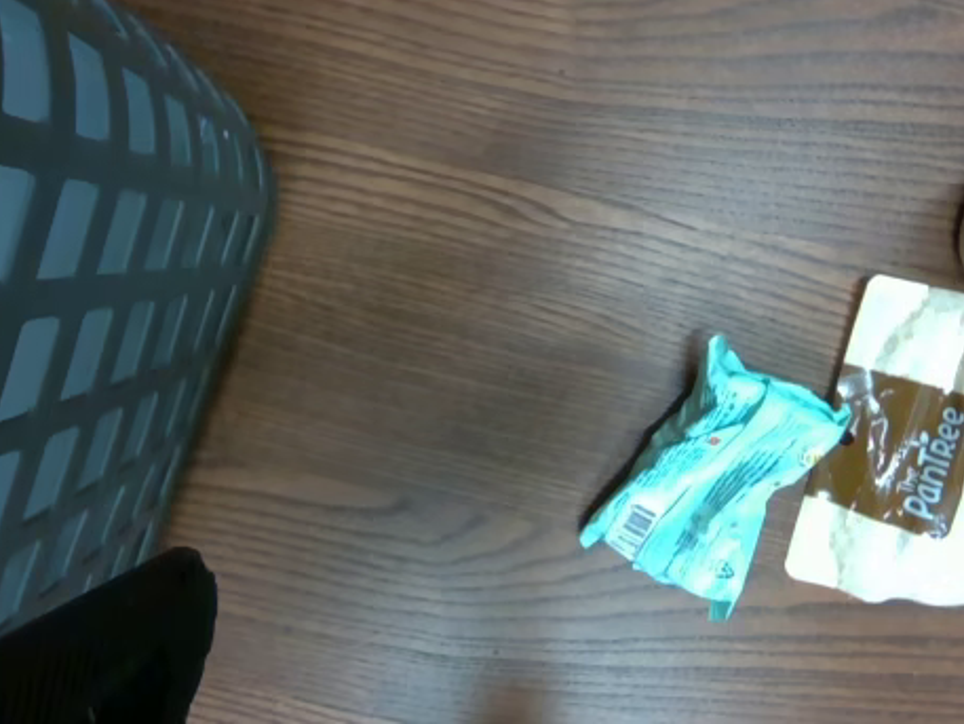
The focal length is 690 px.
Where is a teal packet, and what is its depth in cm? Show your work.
Position in the image: (752, 431)
Endpoints: (652, 577), (778, 379)
Size in the image = √((778 - 652)² + (577 - 379)²) = 235 px
Real size ≈ 11.2 cm
Distance from the camera = focal length · real size / size in the image = 690 · 11.2 / 235 = 32.9 cm
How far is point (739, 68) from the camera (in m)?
0.319
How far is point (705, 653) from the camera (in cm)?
35.4
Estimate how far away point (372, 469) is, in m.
0.340
